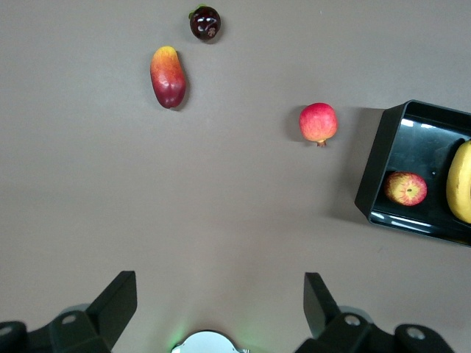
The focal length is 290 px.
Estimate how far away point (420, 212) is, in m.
0.649
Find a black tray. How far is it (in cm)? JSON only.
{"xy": [419, 137], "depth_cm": 61.9}
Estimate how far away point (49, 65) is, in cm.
61.9
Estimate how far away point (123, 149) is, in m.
0.648
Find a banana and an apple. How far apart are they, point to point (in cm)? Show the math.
Banana: pixel (458, 180), depth ≈ 59.6 cm
Apple: pixel (405, 187), depth ≈ 57.3 cm
Difference in the image plane ≈ 12.8 cm
Depth difference = 59.6 - 57.3 = 2.3 cm
Total distance = √(difference in the image plane² + depth difference²) = √(12.8² + 2.3²) = 13.0 cm
